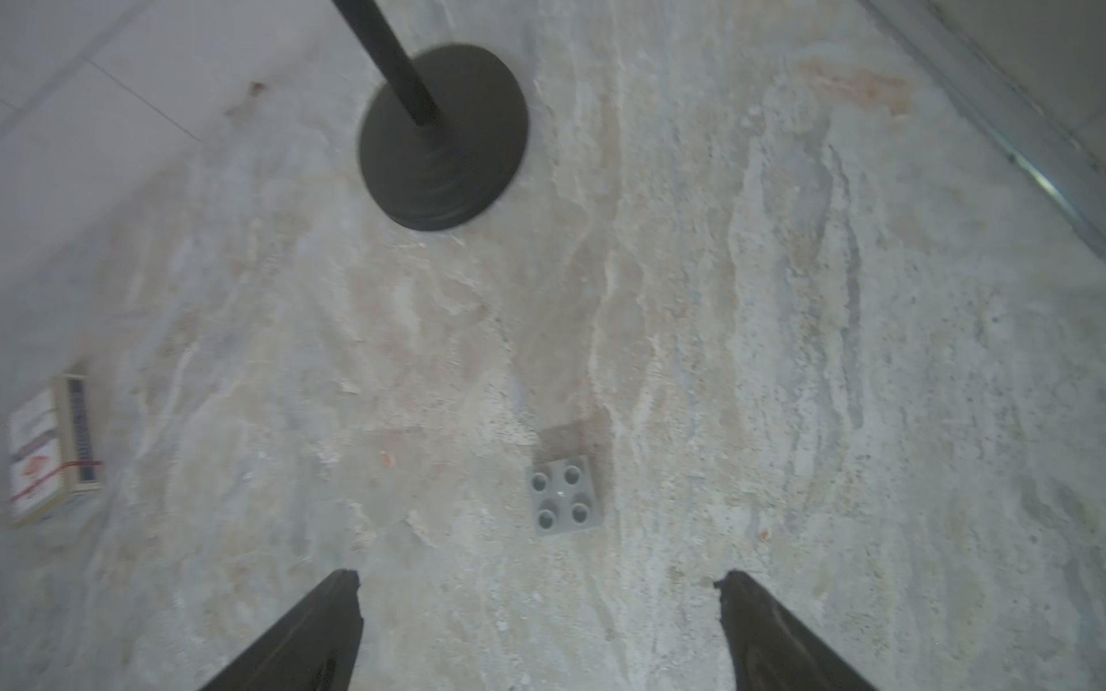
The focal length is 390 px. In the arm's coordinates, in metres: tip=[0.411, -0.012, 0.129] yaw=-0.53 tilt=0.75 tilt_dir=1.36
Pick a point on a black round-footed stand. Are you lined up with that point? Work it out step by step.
Black round-footed stand: at (443, 138)
Where the gripper would land if lowered straight down: (597, 526)
Offset right in the image ≈ -0.089 m
Offset up in the image ≈ 0.218 m
Image right, in the arm's axes = (cos(yaw), sin(yaw)) = (cos(-0.53), sin(-0.53)) = (0.863, -0.506)
Image up, in the arm's axes = (-sin(yaw), cos(yaw)) = (0.506, 0.863)
Move = offset right × image right + offset up × image up = -0.089 × (0.863, -0.506) + 0.218 × (0.506, 0.863) = (0.034, 0.233) m
Target = tip + move = (0.411, -0.012) + (0.034, 0.233) = (0.445, 0.221) m
Length of the move = √(0.034² + 0.233²) = 0.235 m
Lined up (within 0.02 m)? 0.235 ≥ 0.02, so no
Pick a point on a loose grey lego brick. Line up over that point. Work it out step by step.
Loose grey lego brick: at (564, 502)
Where the gripper would land if lowered straight down: (597, 526)
Offset right in the image ≈ -0.013 m
Offset up in the image ≈ 0.011 m
Image right, in the arm's axes = (cos(yaw), sin(yaw)) = (cos(-0.53), sin(-0.53)) = (0.863, -0.506)
Image up, in the arm's axes = (-sin(yaw), cos(yaw)) = (0.506, 0.863)
Move = offset right × image right + offset up × image up = -0.013 × (0.863, -0.506) + 0.011 × (0.506, 0.863) = (-0.006, 0.016) m
Target = tip + move = (0.411, -0.012) + (-0.006, 0.016) = (0.405, 0.004) m
Length of the move = √((-0.006)² + 0.016²) = 0.017 m
Lined up before moving (within 0.02 m)? 0.017 < 0.02, so yes
